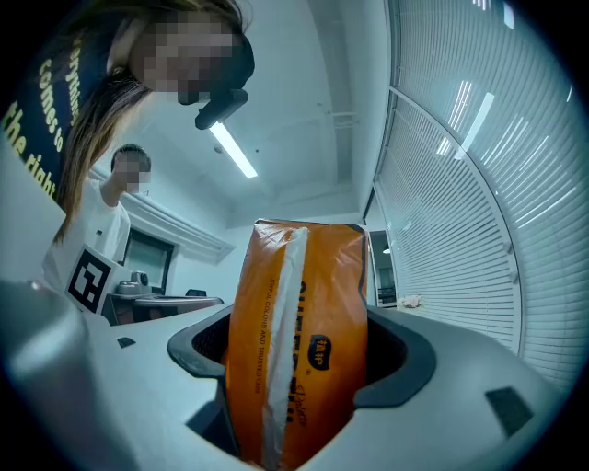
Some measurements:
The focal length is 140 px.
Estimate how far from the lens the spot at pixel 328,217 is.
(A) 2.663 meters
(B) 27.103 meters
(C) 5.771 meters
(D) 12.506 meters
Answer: (A) 2.663 meters
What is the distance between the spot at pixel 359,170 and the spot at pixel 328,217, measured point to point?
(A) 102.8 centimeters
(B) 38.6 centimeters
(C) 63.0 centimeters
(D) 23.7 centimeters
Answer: (A) 102.8 centimeters
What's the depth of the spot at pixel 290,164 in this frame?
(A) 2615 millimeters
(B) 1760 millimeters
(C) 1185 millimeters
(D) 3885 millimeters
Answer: (A) 2615 millimeters
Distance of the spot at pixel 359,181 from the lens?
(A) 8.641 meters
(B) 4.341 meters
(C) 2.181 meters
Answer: (C) 2.181 meters
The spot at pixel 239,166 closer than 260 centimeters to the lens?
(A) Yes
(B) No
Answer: (A) Yes
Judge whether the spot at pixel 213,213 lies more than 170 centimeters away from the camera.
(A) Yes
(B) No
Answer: (A) Yes
